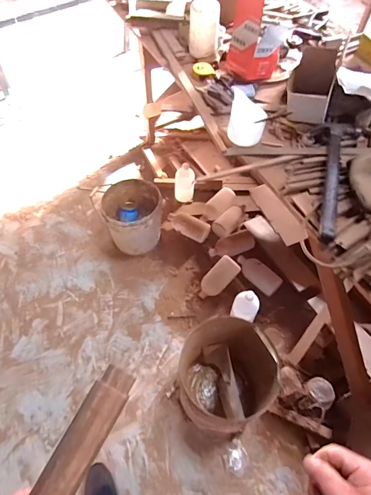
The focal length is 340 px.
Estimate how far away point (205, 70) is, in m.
1.111
